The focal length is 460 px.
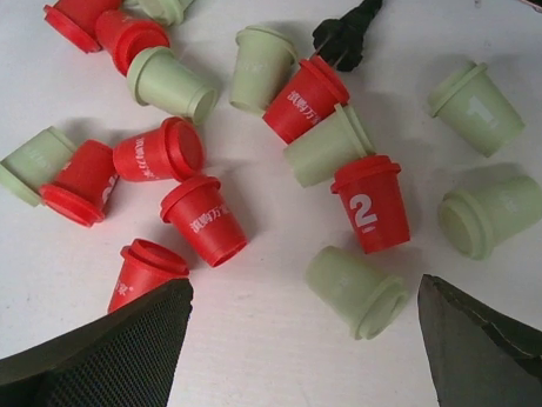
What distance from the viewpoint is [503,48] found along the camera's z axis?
0.255 metres

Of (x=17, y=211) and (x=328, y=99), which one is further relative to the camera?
(x=17, y=211)

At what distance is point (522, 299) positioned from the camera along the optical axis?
0.701 ft

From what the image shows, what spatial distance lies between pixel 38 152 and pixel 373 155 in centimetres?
18.7

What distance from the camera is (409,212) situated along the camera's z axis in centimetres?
23.9

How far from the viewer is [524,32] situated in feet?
0.836

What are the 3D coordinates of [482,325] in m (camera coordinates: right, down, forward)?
(0.046, 0.026, 0.095)

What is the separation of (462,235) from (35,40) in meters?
0.306

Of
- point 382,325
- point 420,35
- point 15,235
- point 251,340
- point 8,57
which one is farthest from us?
point 8,57

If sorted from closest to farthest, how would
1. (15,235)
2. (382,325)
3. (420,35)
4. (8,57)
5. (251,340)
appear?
(382,325) → (251,340) → (420,35) → (15,235) → (8,57)

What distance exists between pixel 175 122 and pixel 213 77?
0.176ft

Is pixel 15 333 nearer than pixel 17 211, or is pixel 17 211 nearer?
pixel 15 333

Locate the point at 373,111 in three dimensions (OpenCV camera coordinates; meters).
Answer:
(0.058, -0.052, 0.261)

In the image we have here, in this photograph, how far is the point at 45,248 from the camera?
0.282m

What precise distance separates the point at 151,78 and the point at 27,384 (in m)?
0.221

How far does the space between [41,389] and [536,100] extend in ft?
0.857

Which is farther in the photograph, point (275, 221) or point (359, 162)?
point (275, 221)

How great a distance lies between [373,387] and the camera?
21.7 cm

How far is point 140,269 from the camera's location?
0.229 metres

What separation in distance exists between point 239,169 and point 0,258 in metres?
0.156

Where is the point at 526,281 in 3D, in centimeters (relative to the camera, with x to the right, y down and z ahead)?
(12.6, 3.8, 21.6)

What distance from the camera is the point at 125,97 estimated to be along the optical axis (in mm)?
302

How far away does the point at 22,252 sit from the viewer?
28.5cm
